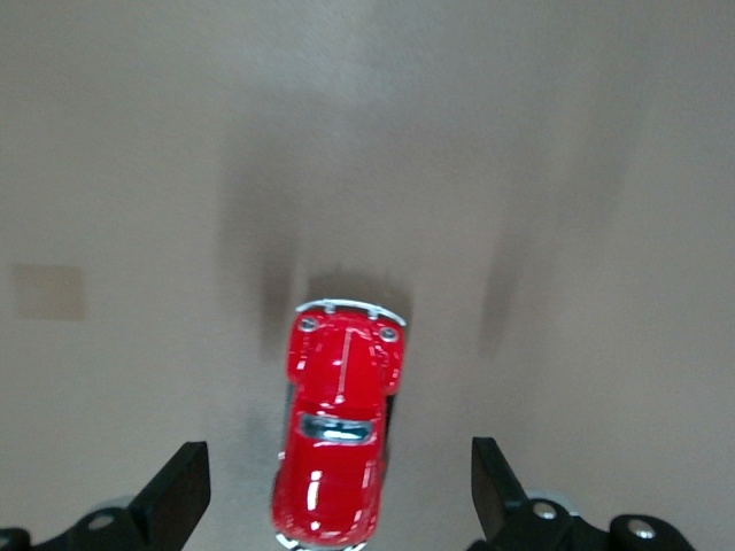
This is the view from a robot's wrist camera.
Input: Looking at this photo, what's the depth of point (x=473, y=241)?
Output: I'd say 18.3 cm.
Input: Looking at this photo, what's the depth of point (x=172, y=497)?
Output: I'd say 12.3 cm.
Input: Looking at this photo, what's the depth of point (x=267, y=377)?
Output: I'd say 19.5 cm.
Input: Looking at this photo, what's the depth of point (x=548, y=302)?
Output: I'd say 18.8 cm.
